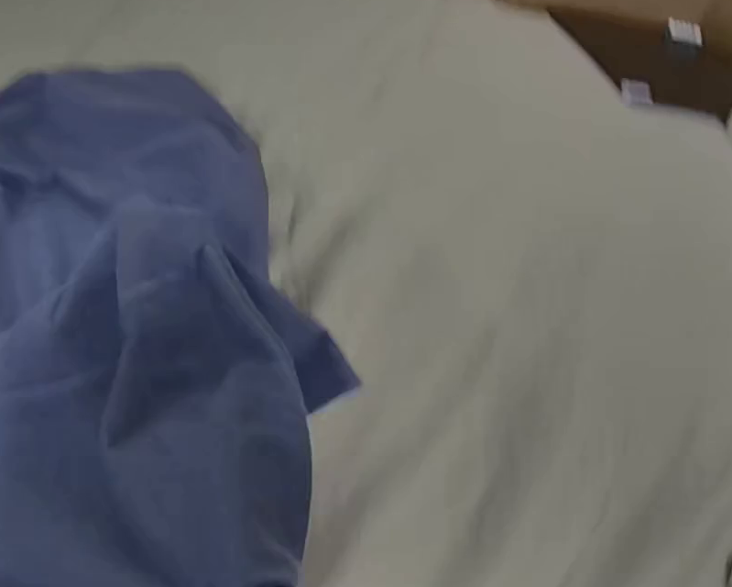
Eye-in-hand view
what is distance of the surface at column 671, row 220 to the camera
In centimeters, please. Roughly 31.0 cm
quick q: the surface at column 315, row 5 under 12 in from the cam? No
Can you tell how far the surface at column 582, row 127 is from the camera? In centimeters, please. Roughly 35.4 cm
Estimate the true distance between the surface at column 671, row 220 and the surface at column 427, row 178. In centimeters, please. Roughly 16.3 cm
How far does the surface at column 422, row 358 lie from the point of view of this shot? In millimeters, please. Roughly 237 mm
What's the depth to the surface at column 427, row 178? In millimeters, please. Roughly 306 mm
